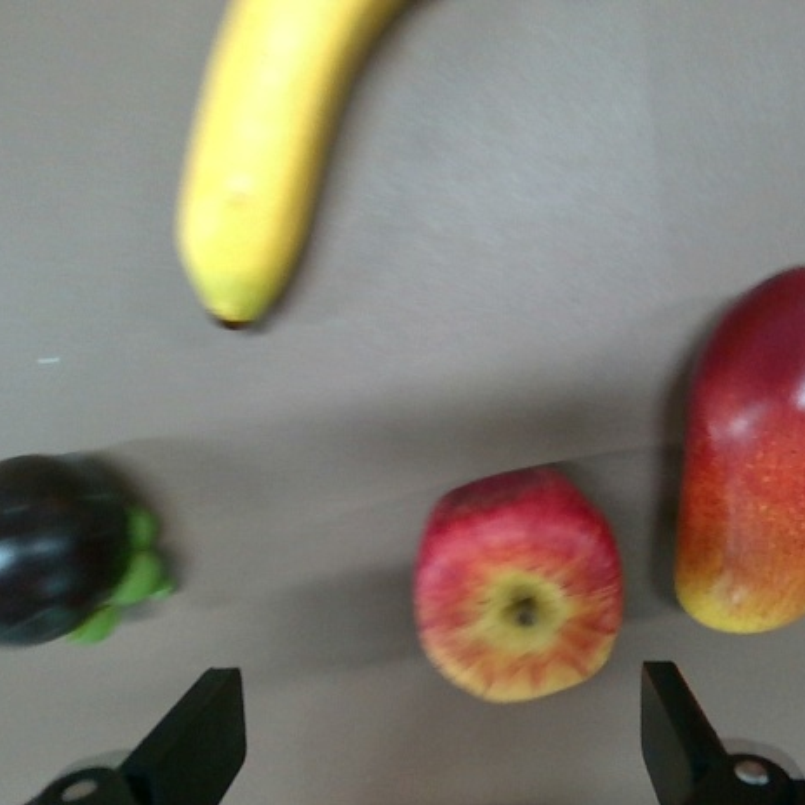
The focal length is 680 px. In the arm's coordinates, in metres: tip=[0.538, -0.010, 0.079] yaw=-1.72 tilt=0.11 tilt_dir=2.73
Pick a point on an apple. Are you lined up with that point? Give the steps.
Apple: pixel (518, 583)
Where the gripper would land: (455, 622)
Error right in the image ≈ 0.019 m
Error up in the image ≈ 0.011 m
Image right, in the arm's axes = (cos(yaw), sin(yaw)) = (cos(-1.72), sin(-1.72)) = (-0.149, -0.989)
Image up, in the arm's axes = (-sin(yaw), cos(yaw)) = (0.989, -0.149)
Move = error right × image right + error up × image up = 0.019 × (-0.149, -0.989) + 0.011 × (0.989, -0.149) = (0.008, -0.020) m
New position = tip + move = (0.538, -0.010) + (0.008, -0.020) = (0.546, -0.030) m
Distance to move = √(0.008² + (-0.020)²) = 0.022 m
Lined up (within 0.02 m)? 0.022 ≥ 0.02, so no
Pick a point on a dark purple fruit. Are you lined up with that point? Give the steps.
Dark purple fruit: pixel (32, 546)
Where the gripper would land: (455, 622)
Error right in the image ≈ -0.129 m
Error up in the image ≈ 0.020 m
Image right, in the arm's axes = (cos(yaw), sin(yaw)) = (cos(-1.72), sin(-1.72)) = (-0.149, -0.989)
Image up, in the arm's axes = (-sin(yaw), cos(yaw)) = (0.989, -0.149)
Move = error right × image right + error up × image up = -0.129 × (-0.149, -0.989) + 0.020 × (0.989, -0.149) = (0.039, 0.125) m
New position = tip + move = (0.538, -0.010) + (0.039, 0.125) = (0.577, 0.115) m
Distance to move = √(0.039² + 0.125²) = 0.131 m
Lined up (within 0.02 m)? 0.131 ≥ 0.02, so no
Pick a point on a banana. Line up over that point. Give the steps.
Banana: pixel (265, 148)
Where the gripper would land: (455, 622)
Error right in the image ≈ -0.053 m
Error up in the image ≈ 0.136 m
Image right, in the arm's axes = (cos(yaw), sin(yaw)) = (cos(-1.72), sin(-1.72)) = (-0.149, -0.989)
Image up, in the arm's axes = (-sin(yaw), cos(yaw)) = (0.989, -0.149)
Move = error right × image right + error up × image up = -0.053 × (-0.149, -0.989) + 0.136 × (0.989, -0.149) = (0.142, 0.032) m
New position = tip + move = (0.538, -0.010) + (0.142, 0.032) = (0.680, 0.022) m
Distance to move = √(0.142² + 0.032²) = 0.146 m
Lined up before moving (within 0.02 m)? 0.146 ≥ 0.02, so no
